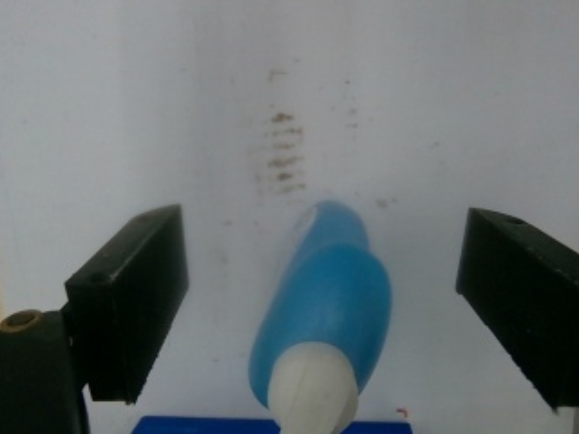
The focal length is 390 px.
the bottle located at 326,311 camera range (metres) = 0.159
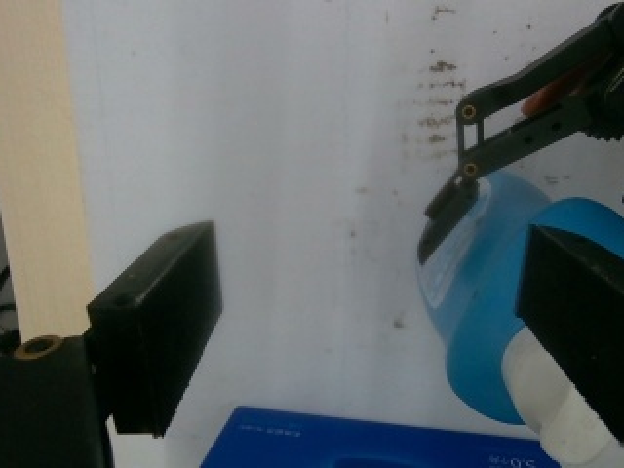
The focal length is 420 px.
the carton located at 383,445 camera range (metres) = 0.303
